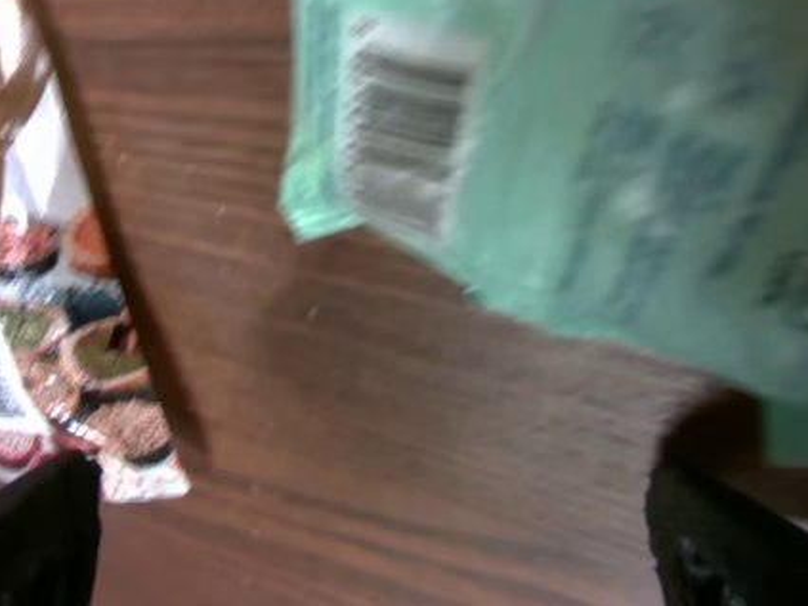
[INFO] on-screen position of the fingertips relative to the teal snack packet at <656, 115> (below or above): below
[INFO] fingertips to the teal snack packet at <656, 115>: 32 mm to the right, then 56 mm up, then 3 mm forward
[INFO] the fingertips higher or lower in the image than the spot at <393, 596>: higher
